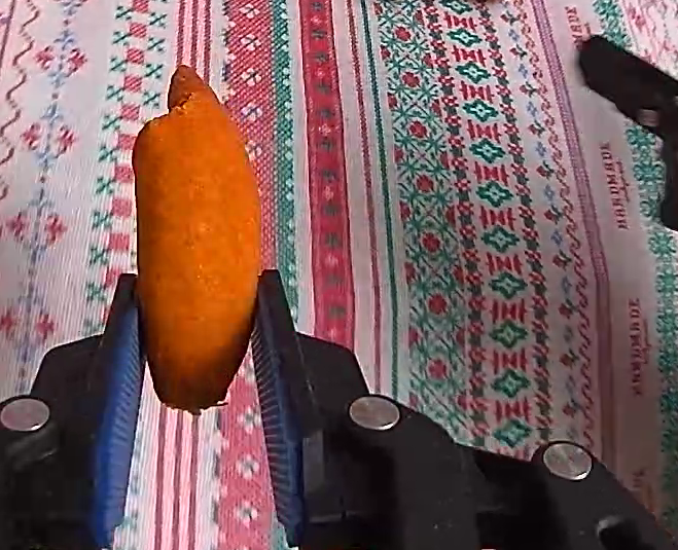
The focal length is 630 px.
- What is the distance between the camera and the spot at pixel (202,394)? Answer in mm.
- Approximately 106 mm
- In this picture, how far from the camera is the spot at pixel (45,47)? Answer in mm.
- Approximately 189 mm
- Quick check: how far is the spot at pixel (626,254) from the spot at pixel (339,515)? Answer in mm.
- Approximately 227 mm
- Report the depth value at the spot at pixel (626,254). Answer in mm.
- Approximately 259 mm
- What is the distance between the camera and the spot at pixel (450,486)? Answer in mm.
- Approximately 72 mm
